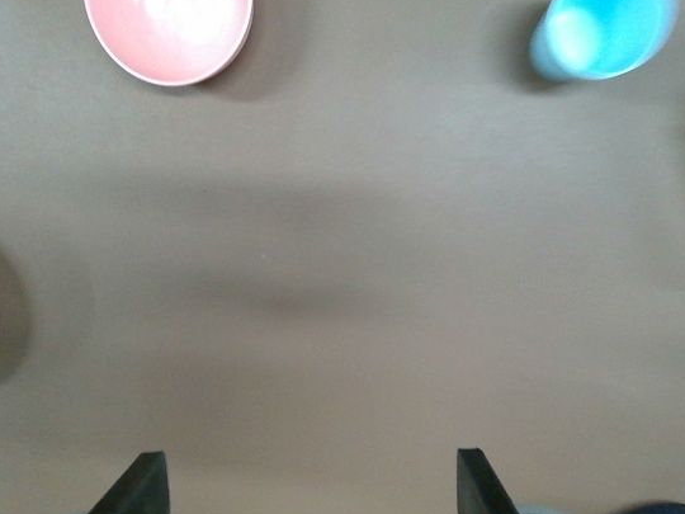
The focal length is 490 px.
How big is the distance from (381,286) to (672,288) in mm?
266

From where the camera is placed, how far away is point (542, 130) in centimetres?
42.7

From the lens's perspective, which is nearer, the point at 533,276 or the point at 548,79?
the point at 548,79

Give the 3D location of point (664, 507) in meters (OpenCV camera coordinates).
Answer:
(0.323, 0.251, 0.476)

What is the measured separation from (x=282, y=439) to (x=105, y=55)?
411 millimetres

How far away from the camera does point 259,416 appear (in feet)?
1.669

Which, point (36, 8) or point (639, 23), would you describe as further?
point (36, 8)

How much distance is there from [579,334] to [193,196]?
1.276 feet

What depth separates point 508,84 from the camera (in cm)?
42.3

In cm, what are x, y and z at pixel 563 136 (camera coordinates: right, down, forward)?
(19.2, -10.4, 42.6)

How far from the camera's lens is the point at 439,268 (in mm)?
459

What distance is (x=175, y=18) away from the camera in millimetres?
434

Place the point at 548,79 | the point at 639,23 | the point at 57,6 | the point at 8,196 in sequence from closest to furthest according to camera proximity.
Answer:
1. the point at 639,23
2. the point at 548,79
3. the point at 57,6
4. the point at 8,196

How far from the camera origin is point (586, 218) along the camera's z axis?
1.435 feet

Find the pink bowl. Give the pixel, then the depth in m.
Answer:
(168, 24), 0.434 m

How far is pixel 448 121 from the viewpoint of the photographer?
17.09 inches

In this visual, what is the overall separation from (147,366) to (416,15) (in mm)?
426

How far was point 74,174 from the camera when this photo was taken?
1.575 ft
